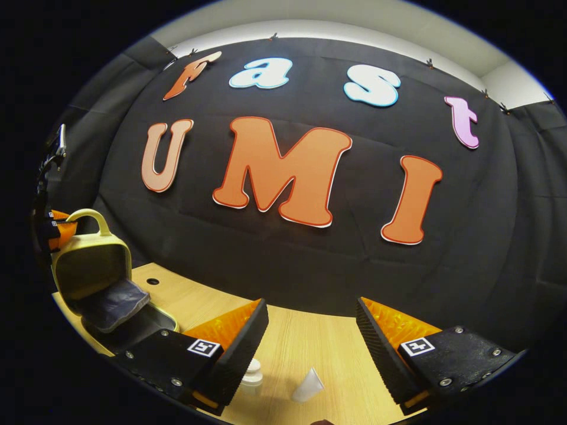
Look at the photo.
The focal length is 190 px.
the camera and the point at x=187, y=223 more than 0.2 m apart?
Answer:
yes
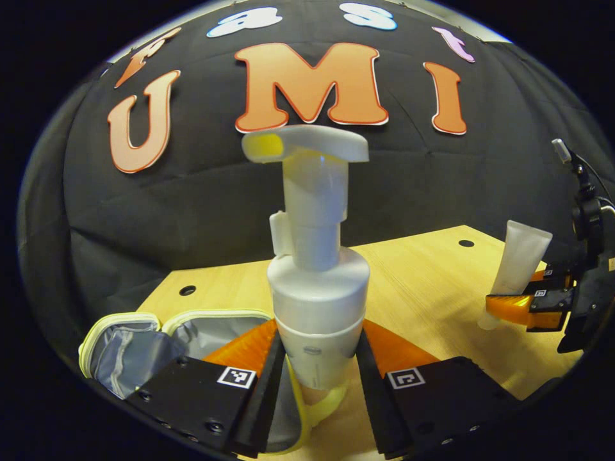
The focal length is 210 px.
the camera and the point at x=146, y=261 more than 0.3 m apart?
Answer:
yes
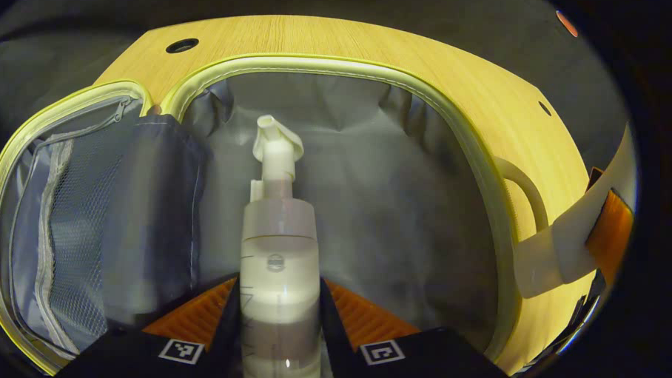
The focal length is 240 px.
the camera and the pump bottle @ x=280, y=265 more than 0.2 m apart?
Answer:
no
